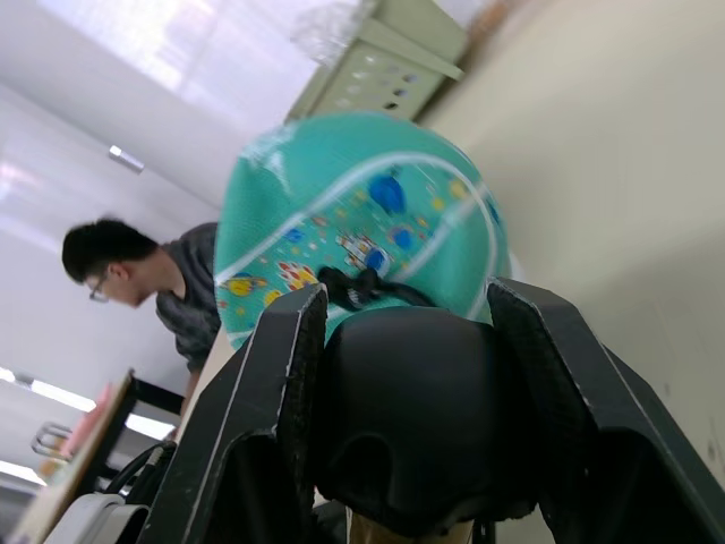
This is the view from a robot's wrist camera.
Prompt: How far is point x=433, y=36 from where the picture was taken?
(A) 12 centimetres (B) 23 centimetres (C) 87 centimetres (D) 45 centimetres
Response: (D) 45 centimetres

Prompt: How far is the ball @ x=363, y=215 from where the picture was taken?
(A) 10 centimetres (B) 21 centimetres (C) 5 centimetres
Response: (B) 21 centimetres

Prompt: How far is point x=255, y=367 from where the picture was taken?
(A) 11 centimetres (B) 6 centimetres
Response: (B) 6 centimetres

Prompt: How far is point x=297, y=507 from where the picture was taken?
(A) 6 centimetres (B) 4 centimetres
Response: (A) 6 centimetres

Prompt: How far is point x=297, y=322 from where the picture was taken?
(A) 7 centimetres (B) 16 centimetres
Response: (A) 7 centimetres

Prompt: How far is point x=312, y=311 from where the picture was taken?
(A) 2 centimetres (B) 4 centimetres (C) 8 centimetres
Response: (C) 8 centimetres

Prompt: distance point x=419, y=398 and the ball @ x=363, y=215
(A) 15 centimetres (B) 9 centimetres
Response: (A) 15 centimetres

